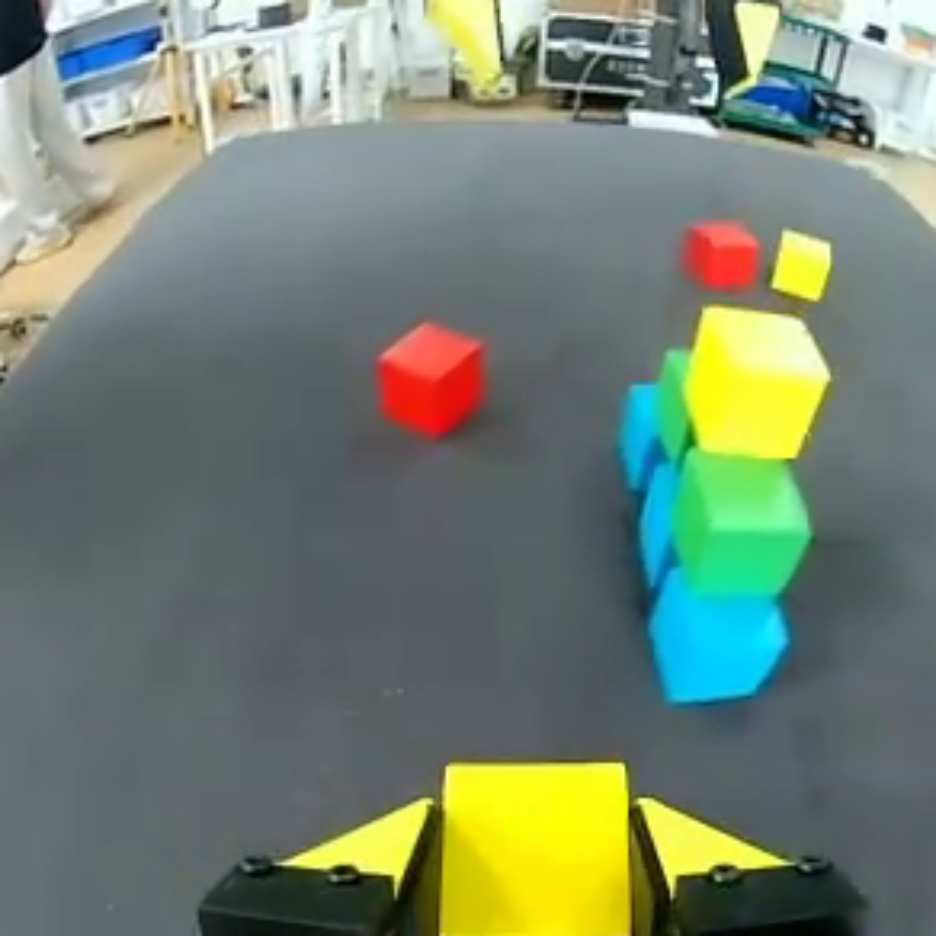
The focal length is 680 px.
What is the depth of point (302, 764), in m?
0.180
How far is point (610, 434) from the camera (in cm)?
27.4
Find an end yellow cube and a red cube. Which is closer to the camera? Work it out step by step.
End yellow cube: at (533, 828), depth ≈ 10.3 cm
Red cube: at (427, 376), depth ≈ 24.4 cm
Comparison: 10.3 < 24.4
Closer to the camera: end yellow cube
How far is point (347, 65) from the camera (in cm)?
212.7
